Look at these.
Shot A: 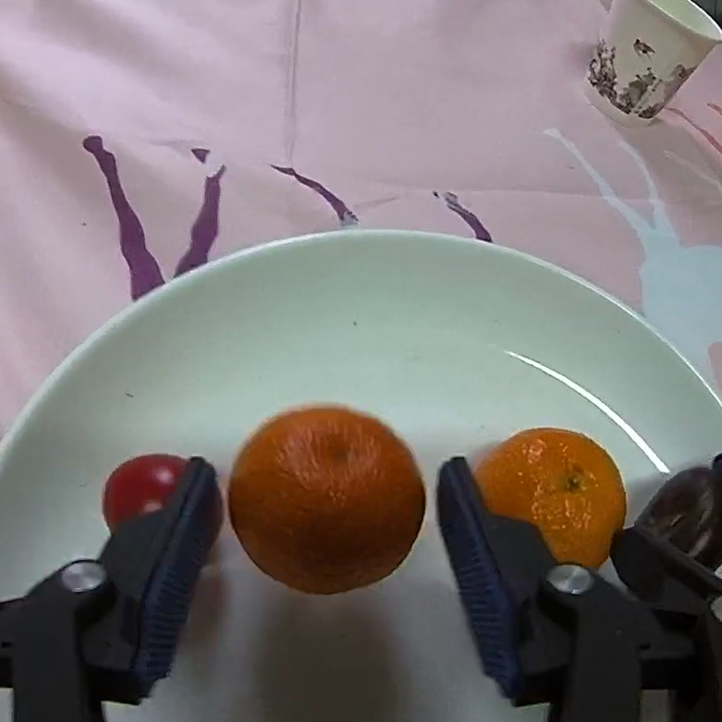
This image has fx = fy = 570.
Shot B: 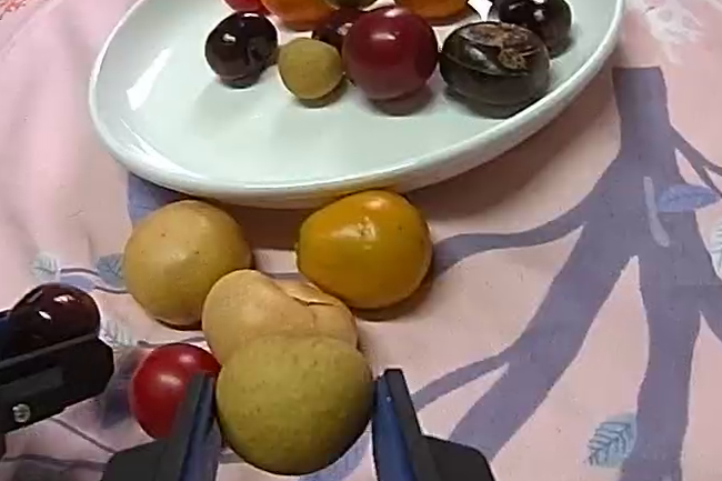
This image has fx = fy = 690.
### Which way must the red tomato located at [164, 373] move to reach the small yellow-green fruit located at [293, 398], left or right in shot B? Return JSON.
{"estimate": "right"}

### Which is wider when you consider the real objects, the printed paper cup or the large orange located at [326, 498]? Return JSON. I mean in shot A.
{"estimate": "printed paper cup"}

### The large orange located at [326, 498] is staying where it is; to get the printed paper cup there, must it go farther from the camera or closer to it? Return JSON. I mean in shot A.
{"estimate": "closer"}

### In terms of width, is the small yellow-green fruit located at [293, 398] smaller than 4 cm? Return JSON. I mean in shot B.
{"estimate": true}

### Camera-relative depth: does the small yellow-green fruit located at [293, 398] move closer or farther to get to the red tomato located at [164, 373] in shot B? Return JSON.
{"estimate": "farther"}

